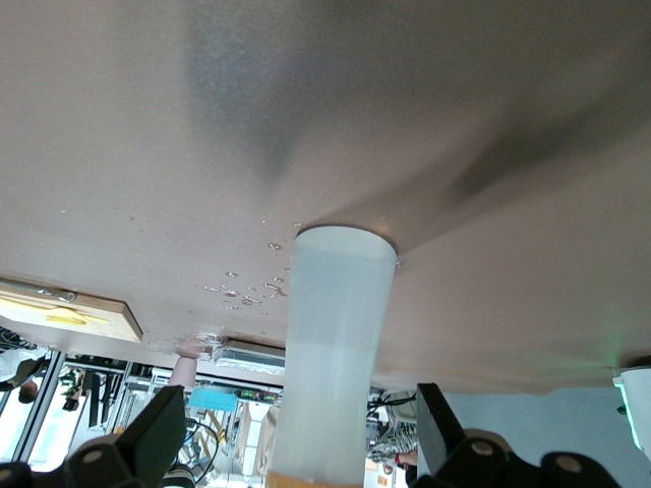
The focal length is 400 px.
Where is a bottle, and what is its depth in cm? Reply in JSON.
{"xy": [336, 347], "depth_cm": 22.2}
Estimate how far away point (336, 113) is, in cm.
15.6
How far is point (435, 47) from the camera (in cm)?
12.3
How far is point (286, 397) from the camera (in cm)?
22.5
